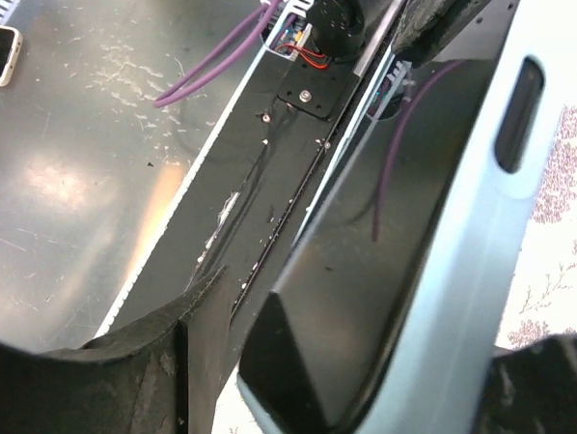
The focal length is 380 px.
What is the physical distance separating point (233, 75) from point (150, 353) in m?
0.461

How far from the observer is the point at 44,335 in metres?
0.443

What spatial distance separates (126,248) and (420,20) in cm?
43.0

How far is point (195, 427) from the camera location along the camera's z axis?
0.096 m

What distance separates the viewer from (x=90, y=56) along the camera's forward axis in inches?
19.54

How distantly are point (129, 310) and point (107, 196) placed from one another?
142 mm

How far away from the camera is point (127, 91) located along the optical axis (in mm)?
485

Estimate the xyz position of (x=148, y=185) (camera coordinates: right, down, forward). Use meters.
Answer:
(-0.172, -0.039, 0.463)

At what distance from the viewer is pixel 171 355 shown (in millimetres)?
78

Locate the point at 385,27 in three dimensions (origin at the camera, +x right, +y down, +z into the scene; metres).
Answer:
(0.119, -0.233, 0.469)

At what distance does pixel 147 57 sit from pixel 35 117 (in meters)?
0.165

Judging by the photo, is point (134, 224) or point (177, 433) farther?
point (134, 224)

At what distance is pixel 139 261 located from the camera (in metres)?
0.449

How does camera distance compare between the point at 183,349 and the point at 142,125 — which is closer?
the point at 183,349

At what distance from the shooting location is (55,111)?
1.598ft

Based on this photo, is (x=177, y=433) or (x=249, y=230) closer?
(x=177, y=433)

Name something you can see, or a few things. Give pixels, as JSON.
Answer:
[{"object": "black screen", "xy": [360, 310]}]

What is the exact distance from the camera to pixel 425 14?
0.099 meters
